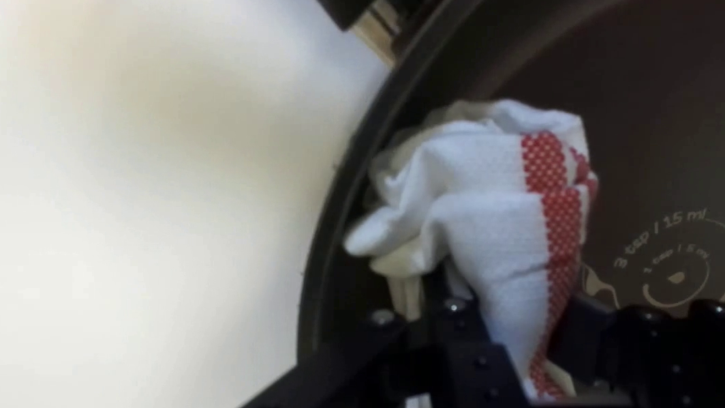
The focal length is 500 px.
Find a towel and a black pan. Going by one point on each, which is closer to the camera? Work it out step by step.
Towel: at (497, 207), depth: about 13.0 cm
Black pan: at (668, 132), depth: about 20.1 cm
Depths: 13.0 < 20.1
Answer: towel
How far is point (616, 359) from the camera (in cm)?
10.1
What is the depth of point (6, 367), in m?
0.21
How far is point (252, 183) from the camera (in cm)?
19.0
